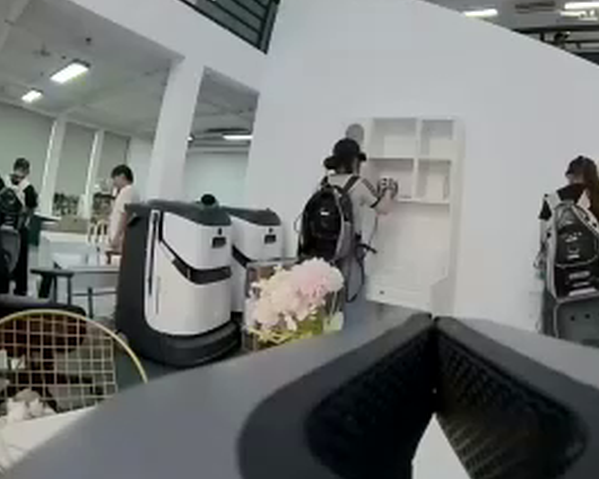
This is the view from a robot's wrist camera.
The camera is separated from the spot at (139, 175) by 7.98 metres.
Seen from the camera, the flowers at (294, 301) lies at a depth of 0.54 metres.
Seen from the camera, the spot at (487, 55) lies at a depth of 2.15 metres.
